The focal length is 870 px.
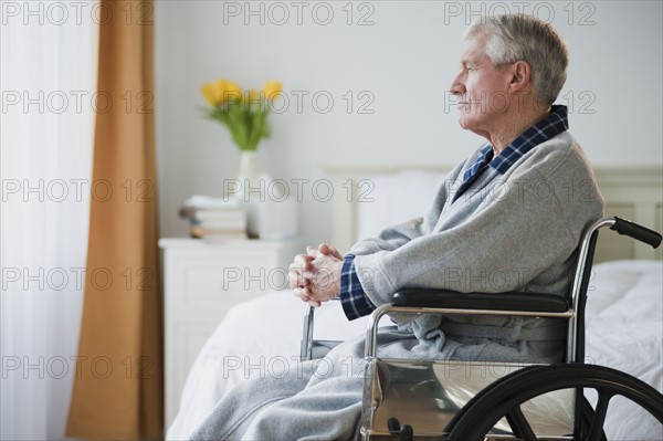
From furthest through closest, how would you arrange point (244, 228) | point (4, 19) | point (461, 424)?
point (244, 228), point (4, 19), point (461, 424)

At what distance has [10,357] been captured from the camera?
2578 mm

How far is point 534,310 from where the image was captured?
54.4 inches

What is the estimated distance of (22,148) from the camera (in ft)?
8.63

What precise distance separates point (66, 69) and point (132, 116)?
0.38 m

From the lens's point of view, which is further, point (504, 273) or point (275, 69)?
point (275, 69)

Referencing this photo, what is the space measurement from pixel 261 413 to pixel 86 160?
1962 millimetres

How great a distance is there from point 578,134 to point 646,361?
1.70 meters

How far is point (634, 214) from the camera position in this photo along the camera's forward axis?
3.33 meters

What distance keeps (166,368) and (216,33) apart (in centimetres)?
144

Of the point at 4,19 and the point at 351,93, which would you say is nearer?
the point at 4,19

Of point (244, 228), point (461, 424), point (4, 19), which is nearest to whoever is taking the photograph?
point (461, 424)

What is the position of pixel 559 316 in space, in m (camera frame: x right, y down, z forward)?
(0.37, 0.16, 1.40)

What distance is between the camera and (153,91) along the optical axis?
353 centimetres

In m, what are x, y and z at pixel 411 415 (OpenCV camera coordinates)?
(0.13, 0.31, 1.38)

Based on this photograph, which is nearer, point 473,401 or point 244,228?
point 473,401

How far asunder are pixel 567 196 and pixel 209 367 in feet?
3.25

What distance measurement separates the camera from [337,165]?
3.52 meters

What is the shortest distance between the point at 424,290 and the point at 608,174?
7.10ft

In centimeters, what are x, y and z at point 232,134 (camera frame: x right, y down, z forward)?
(-41, -36, 359)

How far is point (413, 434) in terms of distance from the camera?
53.9 inches

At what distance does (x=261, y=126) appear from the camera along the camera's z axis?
3.57m

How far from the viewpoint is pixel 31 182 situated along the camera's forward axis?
8.80ft
